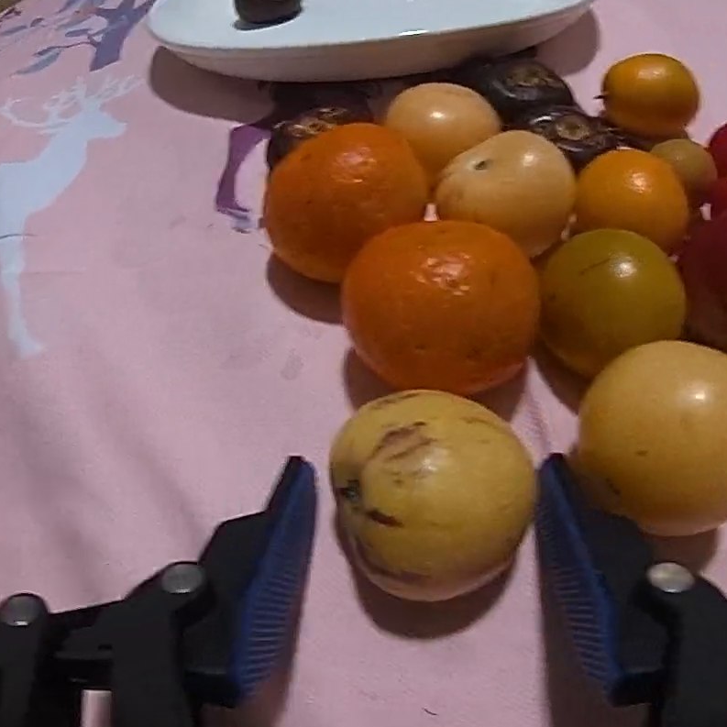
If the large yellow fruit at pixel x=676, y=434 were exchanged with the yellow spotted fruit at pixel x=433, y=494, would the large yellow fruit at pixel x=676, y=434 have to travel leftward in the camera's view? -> yes
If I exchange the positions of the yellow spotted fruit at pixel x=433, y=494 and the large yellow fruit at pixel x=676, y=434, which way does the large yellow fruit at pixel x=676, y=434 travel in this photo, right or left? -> left
